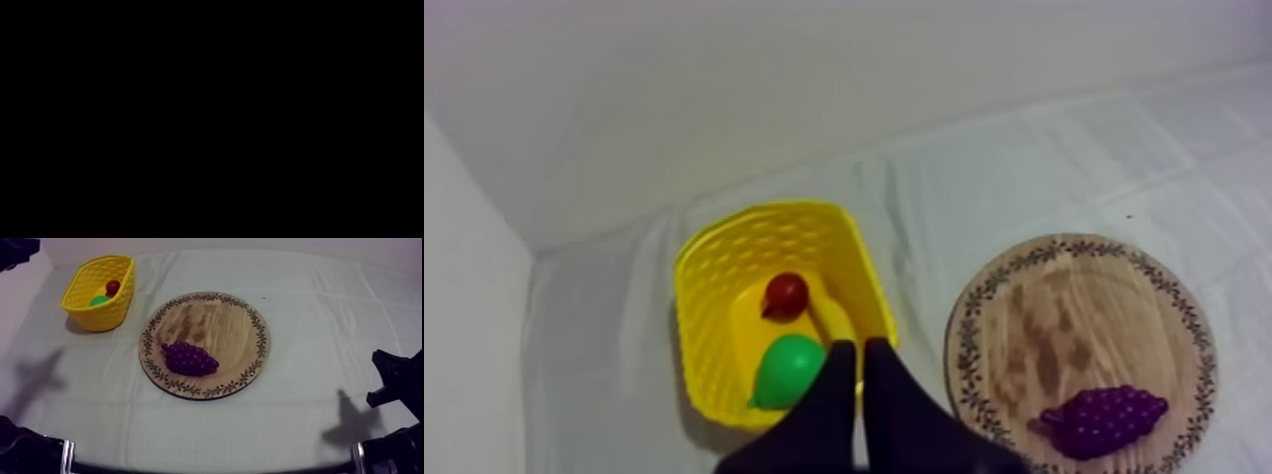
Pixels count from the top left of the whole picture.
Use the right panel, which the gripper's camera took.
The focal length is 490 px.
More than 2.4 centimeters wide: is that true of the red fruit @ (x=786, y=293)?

Yes.

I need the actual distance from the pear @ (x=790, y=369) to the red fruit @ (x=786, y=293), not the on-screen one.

10.4 centimeters.

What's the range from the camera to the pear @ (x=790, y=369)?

44.8 centimeters.

